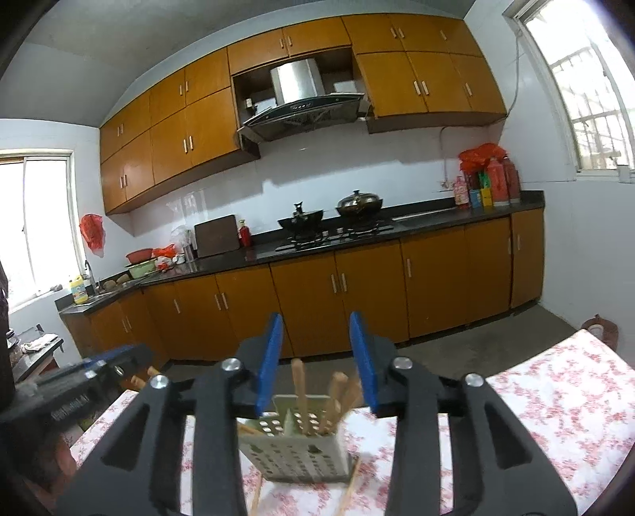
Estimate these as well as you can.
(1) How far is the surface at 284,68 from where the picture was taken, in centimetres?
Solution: That's 134.3 cm.
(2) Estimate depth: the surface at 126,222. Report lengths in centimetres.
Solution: 198.3 cm, roughly.
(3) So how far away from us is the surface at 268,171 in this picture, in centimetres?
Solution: The depth is 183.4 cm.
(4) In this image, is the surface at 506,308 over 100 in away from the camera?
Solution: No.
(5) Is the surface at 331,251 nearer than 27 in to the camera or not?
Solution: No.
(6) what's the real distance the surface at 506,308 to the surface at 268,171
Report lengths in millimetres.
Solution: Looks like 2079 mm.
